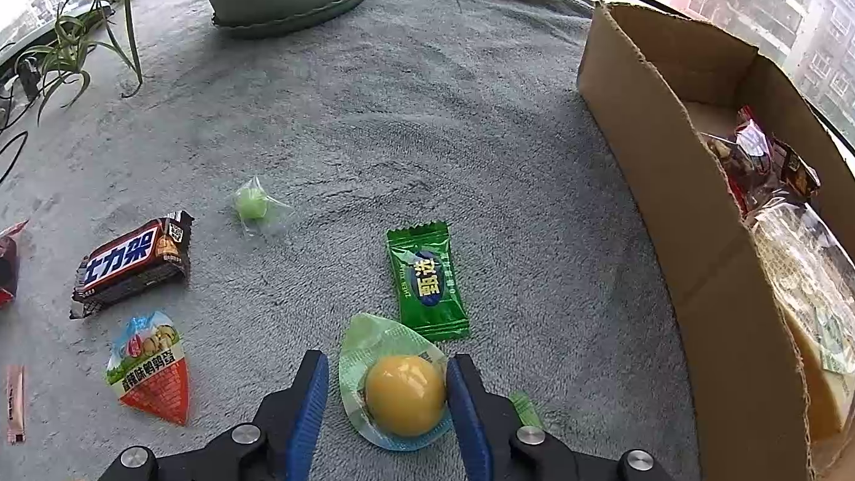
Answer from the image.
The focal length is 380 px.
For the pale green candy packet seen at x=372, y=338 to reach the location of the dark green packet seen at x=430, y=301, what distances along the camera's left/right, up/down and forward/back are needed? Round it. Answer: Right 2 cm; up 1 cm; forward 0 cm.
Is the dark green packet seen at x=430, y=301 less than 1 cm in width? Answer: No.
